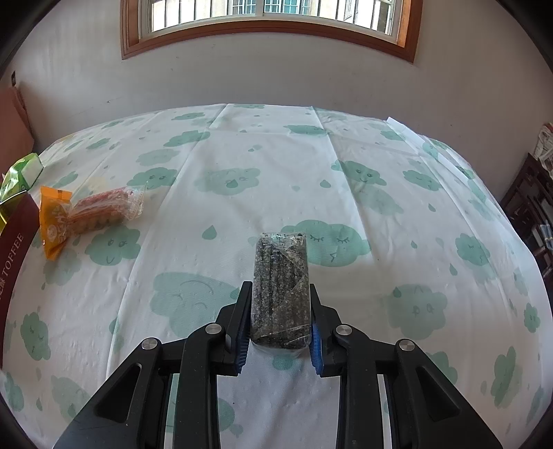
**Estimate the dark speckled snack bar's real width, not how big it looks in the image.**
The physical width of the dark speckled snack bar comes out to 2.6 cm.

